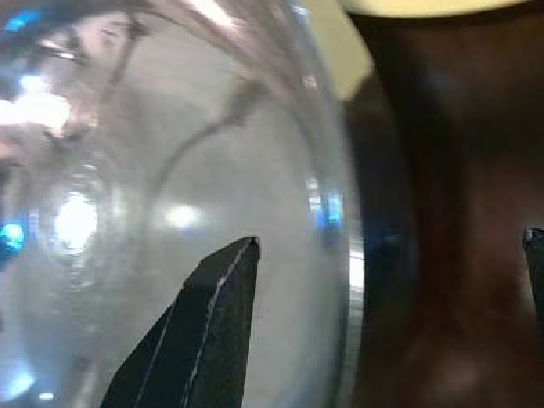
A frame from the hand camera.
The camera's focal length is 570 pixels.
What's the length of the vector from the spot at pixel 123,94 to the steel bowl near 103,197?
Just about 3.4 cm.
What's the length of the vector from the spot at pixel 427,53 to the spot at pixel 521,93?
Just about 2.6 cm.
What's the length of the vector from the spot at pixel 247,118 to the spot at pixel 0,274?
Just about 11.3 cm.
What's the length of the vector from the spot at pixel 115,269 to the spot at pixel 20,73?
Just about 7.1 cm.
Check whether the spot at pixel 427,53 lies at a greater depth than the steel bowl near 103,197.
No.
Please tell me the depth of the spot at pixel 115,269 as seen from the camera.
18.6 cm from the camera.
